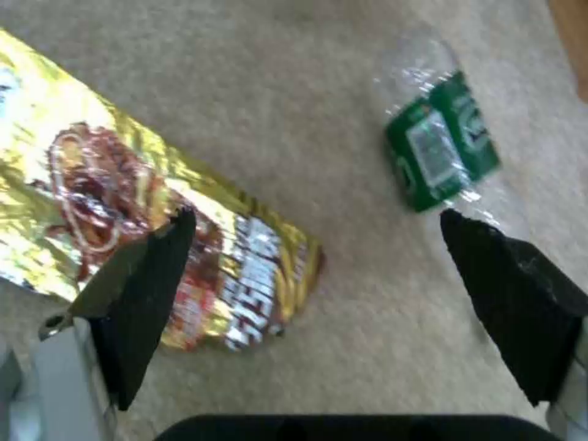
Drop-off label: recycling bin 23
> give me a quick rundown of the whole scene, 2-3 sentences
A shiny gold wrapper with food-like artwork and white lettering lies on the left, partly behind the left gripper finger. A clear plastic bottle with a green label lies on its side at the upper right. Both are on a plain speckled surface, with a bit of something brown in the top right corner.
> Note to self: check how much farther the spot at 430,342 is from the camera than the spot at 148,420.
72 millimetres
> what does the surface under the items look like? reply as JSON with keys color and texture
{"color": "greyish beige", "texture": "speckled"}
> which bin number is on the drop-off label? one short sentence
The drop-off label says bin 23.
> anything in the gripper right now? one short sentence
No, the black fingers are open with nothing gripped between them.
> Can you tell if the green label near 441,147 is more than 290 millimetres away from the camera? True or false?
false
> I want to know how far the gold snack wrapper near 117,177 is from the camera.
147 millimetres
